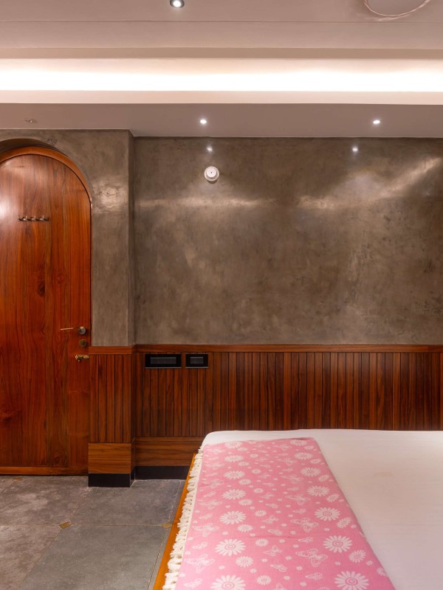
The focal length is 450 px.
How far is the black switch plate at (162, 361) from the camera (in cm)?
372.1
